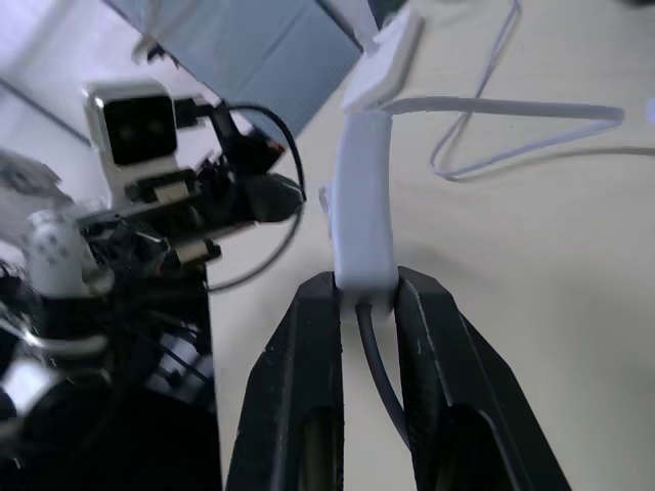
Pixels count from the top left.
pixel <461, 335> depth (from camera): 6.8 cm
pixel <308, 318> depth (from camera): 7.2 cm
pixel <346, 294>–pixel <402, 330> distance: 1.5 cm
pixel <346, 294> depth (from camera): 8.9 cm
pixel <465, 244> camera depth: 25.3 cm
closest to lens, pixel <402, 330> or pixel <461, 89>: pixel <402, 330>
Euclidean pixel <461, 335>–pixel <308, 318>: 2.6 cm
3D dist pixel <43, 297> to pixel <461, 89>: 38.7 cm
